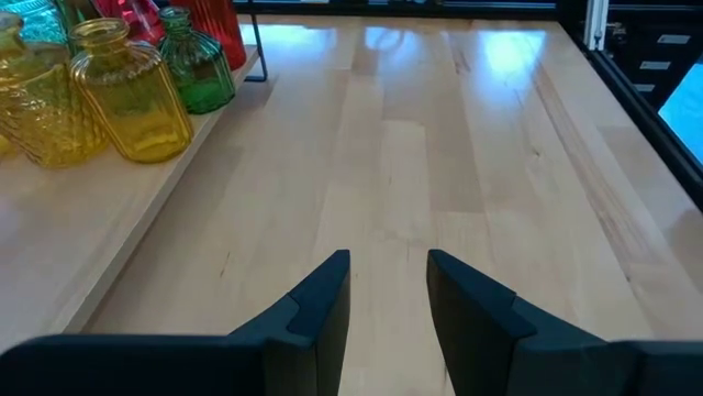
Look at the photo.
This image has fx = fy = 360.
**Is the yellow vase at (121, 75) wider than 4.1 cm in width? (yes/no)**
Yes

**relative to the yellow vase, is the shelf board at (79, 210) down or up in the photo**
Down

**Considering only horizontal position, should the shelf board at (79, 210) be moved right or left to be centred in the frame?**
Right

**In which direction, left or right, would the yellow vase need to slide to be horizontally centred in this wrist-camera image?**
Right

